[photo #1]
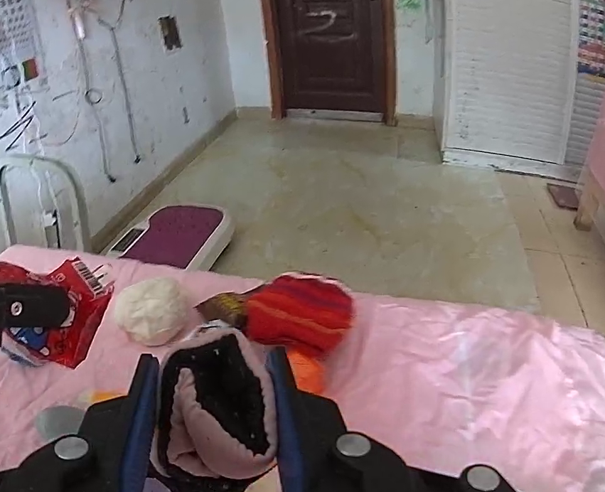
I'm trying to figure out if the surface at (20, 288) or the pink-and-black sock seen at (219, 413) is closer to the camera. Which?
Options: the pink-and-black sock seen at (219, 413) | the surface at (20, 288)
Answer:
the pink-and-black sock seen at (219, 413)
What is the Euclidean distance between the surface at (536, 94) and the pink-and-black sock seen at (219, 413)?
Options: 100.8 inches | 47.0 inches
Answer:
100.8 inches
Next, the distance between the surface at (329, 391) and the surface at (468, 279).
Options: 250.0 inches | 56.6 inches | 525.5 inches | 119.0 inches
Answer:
56.6 inches
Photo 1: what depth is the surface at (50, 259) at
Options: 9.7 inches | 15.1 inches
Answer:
15.1 inches
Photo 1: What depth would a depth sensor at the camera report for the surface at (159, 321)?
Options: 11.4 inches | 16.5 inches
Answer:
11.4 inches
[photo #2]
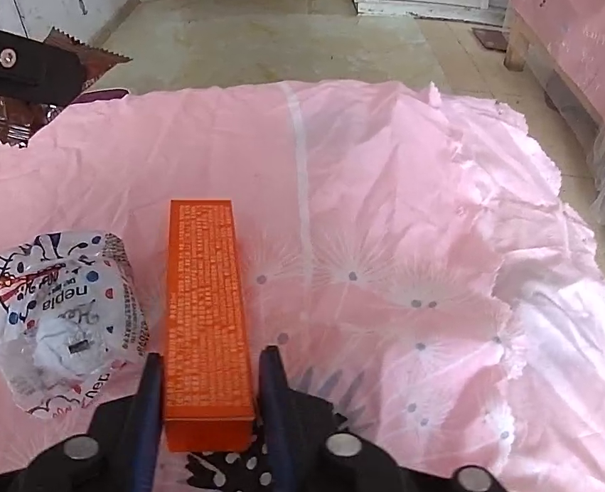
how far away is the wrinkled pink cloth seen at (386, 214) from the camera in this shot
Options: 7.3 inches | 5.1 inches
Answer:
7.3 inches
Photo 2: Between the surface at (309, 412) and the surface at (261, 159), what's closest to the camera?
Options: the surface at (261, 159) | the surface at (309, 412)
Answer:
the surface at (309, 412)
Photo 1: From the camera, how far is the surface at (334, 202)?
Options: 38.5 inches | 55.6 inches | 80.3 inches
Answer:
80.3 inches
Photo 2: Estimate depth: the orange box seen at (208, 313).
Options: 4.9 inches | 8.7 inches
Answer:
4.9 inches
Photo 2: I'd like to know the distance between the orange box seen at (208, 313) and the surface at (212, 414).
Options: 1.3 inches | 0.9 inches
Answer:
1.3 inches
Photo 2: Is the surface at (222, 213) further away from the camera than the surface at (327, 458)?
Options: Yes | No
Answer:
Yes
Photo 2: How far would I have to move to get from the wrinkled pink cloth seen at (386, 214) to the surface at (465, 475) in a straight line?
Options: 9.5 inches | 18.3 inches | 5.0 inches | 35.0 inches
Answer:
5.0 inches
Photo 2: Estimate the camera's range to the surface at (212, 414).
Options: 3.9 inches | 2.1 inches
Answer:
3.9 inches
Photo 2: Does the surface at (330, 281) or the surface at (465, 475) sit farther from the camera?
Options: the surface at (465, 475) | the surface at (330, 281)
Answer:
the surface at (330, 281)
